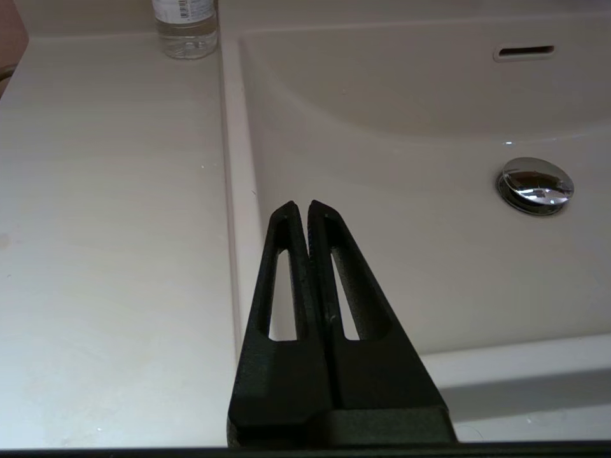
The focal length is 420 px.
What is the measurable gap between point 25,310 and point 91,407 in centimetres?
9.3

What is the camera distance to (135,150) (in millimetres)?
383

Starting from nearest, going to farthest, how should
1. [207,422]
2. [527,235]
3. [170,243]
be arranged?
[207,422], [170,243], [527,235]

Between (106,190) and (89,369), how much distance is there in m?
0.163

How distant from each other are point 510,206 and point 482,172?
0.159 feet

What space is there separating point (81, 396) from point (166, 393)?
0.053 meters

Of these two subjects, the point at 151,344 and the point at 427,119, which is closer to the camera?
the point at 151,344

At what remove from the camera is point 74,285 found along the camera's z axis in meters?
0.289

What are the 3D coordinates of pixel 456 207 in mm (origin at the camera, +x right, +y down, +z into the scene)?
(140, -20, 402)

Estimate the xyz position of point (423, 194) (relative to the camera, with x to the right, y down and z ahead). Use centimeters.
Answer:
(11.3, -3.3, 41.1)

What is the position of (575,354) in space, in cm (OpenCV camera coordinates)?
(13.4, 6.3, 21.7)

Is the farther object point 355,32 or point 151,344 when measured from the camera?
point 355,32

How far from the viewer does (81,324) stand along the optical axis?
27.1cm

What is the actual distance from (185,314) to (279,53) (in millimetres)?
265

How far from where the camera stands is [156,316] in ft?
0.913

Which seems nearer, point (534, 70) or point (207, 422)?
point (207, 422)

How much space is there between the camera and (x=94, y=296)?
286mm

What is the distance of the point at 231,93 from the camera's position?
35.2 cm

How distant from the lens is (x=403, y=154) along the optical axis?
448 millimetres

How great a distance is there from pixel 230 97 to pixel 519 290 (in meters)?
0.283

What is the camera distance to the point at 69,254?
12.08 inches

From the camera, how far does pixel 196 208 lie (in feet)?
1.118

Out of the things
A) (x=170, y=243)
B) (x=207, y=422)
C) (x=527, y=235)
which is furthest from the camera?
(x=527, y=235)
